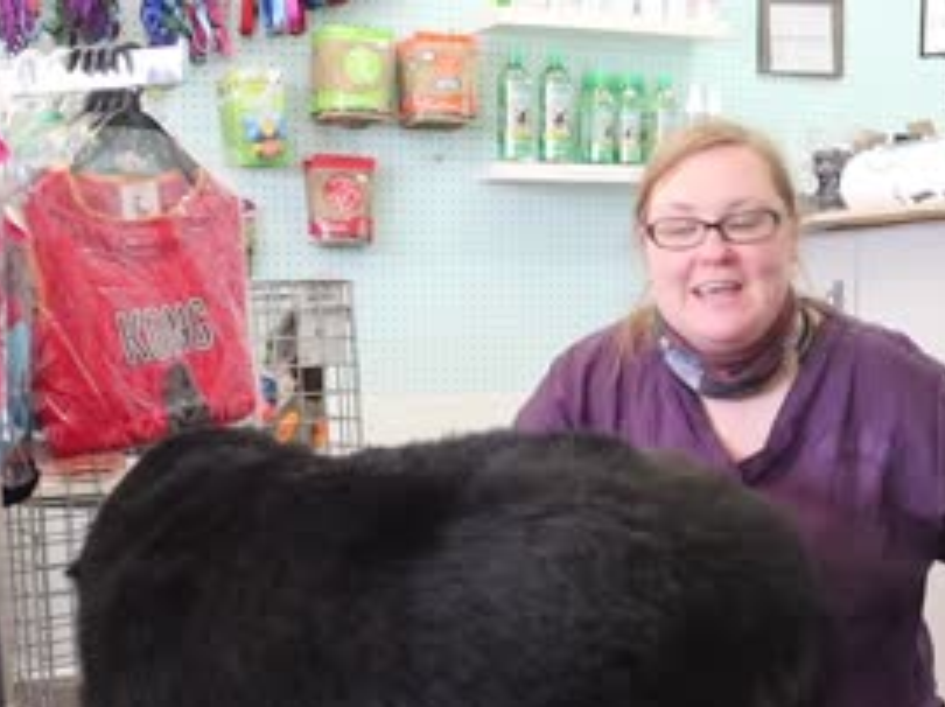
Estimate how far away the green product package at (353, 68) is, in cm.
378.7
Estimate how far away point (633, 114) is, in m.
4.18
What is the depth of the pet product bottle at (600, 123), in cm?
414.1
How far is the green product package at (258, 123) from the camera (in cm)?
374.3
